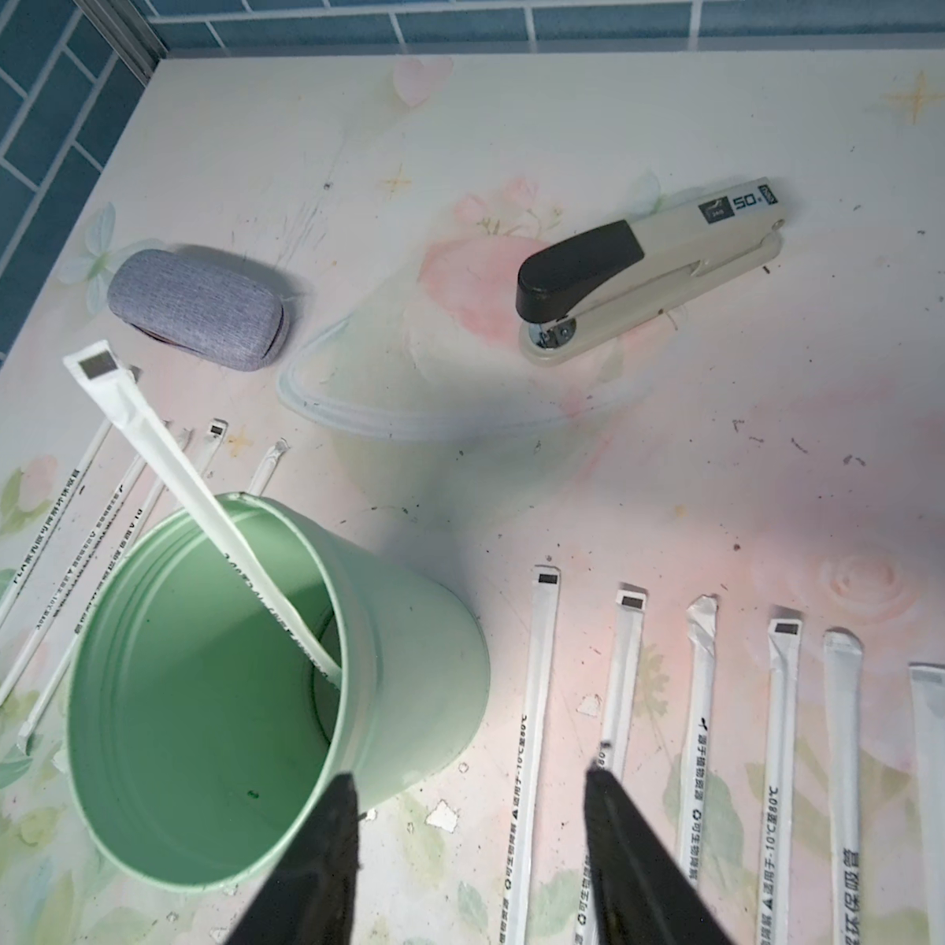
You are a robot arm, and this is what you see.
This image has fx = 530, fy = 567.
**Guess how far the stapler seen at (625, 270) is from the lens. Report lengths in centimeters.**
28.2 centimeters.

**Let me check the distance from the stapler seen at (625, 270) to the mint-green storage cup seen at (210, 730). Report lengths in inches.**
11.2 inches.

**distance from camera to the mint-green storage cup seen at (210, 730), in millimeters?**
222 millimeters.

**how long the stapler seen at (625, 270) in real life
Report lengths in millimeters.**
146 millimeters.

